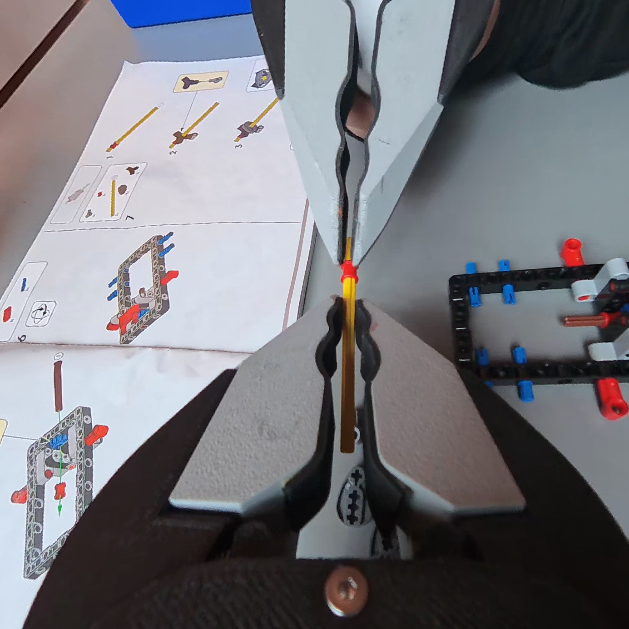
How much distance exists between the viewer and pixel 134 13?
0.39m

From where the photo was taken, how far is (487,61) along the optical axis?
230 mm

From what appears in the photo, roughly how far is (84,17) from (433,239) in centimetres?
47.5

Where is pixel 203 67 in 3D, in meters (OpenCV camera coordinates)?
(-0.090, -0.204, 0.331)

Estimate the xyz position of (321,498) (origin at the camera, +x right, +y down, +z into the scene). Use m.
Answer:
(0.002, 0.039, 0.075)

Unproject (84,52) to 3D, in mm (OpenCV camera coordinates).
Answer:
(-220, -252, 399)

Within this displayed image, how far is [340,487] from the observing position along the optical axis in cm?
15.2

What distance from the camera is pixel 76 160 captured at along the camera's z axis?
1.024ft

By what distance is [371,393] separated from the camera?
0.09 metres

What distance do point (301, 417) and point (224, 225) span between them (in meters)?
0.18

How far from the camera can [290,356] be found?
0.10 meters

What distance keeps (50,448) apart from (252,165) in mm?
199

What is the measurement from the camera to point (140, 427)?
0.597 ft

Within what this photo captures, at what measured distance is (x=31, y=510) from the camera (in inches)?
6.90

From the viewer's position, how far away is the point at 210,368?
0.606ft
